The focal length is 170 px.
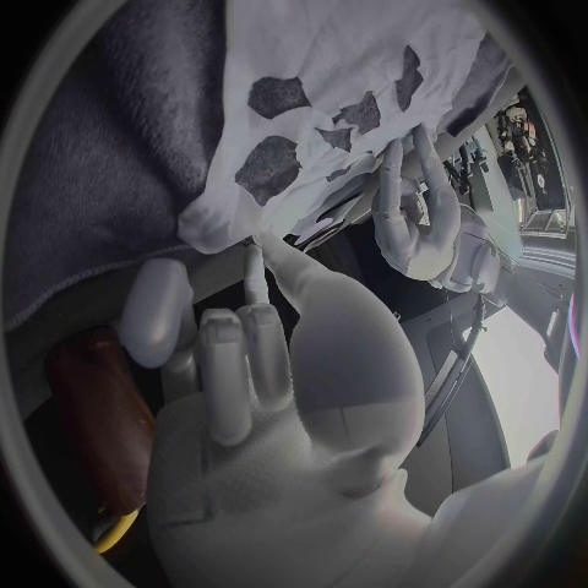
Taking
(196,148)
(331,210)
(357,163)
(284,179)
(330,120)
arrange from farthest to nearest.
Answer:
1. (331,210)
2. (357,163)
3. (284,179)
4. (330,120)
5. (196,148)

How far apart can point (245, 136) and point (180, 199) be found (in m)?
0.036

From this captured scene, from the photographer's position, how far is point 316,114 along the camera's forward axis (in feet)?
0.200

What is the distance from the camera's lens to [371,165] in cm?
15.5

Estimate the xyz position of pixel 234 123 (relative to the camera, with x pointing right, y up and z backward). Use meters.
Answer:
(-0.020, 0.050, -0.046)

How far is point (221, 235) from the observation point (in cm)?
10.3

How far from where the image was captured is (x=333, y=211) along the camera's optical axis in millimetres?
260

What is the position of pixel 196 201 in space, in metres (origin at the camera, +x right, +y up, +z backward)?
(-0.044, 0.035, -0.068)

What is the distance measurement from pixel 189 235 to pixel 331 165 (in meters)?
0.114

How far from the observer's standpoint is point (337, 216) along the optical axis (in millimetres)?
309

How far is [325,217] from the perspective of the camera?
0.265 m

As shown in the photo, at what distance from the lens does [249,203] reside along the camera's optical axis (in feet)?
0.329

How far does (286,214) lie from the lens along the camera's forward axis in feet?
0.520

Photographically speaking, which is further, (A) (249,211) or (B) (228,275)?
(B) (228,275)

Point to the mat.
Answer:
(108, 146)

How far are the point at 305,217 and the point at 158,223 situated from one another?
0.174m

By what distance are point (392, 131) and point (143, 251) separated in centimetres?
19.8

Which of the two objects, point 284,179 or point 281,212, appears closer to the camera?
point 284,179

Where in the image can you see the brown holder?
[97,406]
